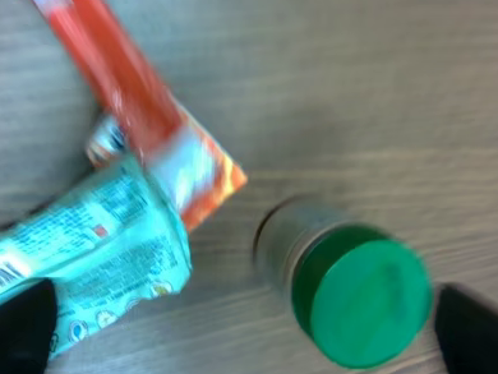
Which of the long red stick packet seen at x=199, y=176 or the teal packet seen at x=104, y=241 would a right-to-left scan of the image pass over second?
the teal packet

Nudging the teal packet seen at x=104, y=241 sideways with fingers on its left side in the camera's view: toward the gripper or away from the gripper?
toward the gripper

